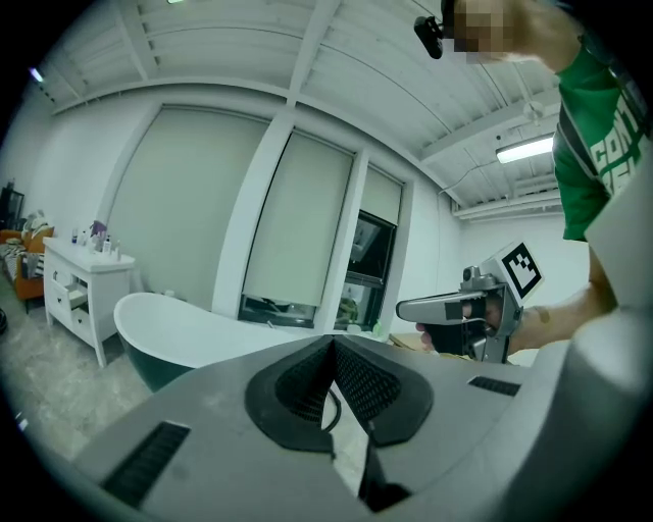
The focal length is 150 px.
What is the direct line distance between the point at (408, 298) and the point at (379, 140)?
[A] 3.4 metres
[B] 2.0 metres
B
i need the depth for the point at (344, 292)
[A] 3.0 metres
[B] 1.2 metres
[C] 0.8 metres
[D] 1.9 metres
D
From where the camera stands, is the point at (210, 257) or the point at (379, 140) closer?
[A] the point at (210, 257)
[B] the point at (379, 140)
A
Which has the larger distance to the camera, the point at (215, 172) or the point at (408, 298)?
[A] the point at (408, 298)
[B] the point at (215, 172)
A
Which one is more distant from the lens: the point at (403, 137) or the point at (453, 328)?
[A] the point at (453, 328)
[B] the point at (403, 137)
B
